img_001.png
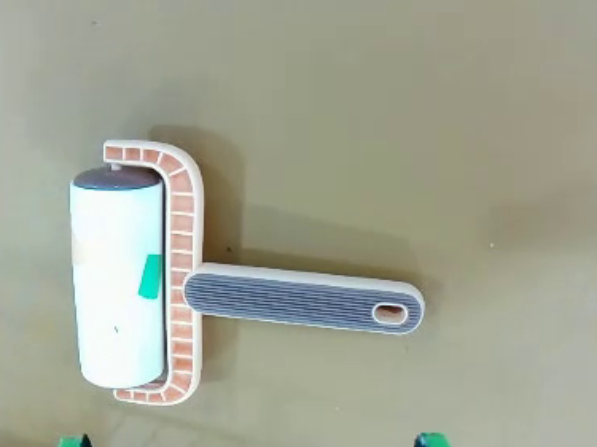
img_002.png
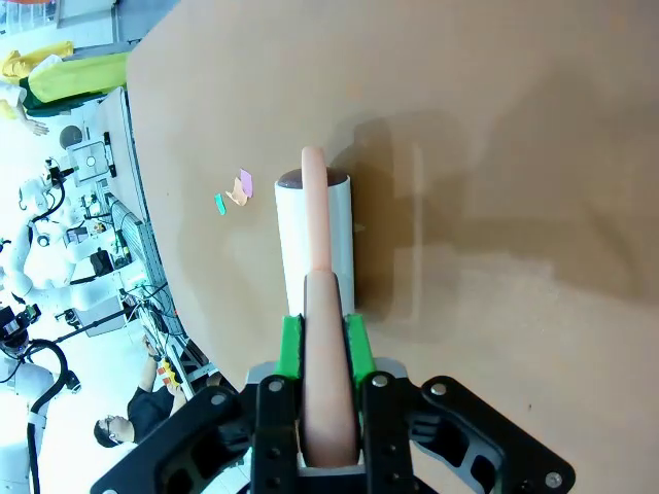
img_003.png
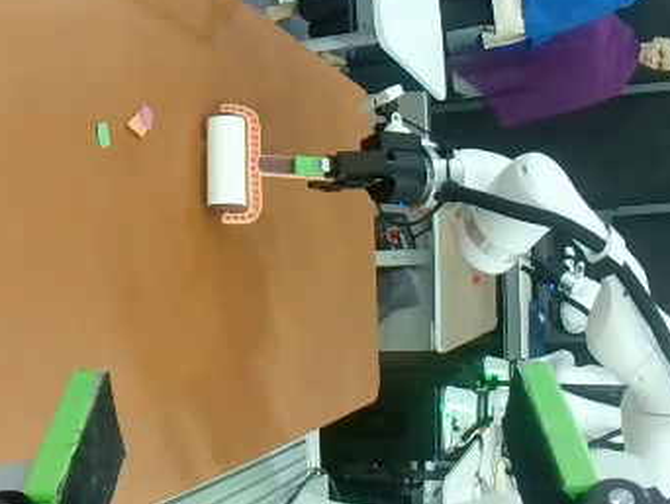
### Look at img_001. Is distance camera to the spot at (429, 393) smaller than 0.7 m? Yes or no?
Yes

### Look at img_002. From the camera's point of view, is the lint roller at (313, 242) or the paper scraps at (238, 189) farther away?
Between the paper scraps at (238, 189) and the lint roller at (313, 242), the greater distance from the camera belongs to the paper scraps.

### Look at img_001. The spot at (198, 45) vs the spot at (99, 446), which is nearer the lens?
When the spot at (198, 45) and the spot at (99, 446) are compared by distance to the camera, the closer is the spot at (198, 45).

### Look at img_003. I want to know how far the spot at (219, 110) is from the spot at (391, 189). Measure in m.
The vector from the spot at (219, 110) to the spot at (391, 189) has a length of 0.223 m.

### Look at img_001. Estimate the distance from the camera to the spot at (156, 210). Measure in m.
Measured from the camera, the spot at (156, 210) is 0.255 m away.

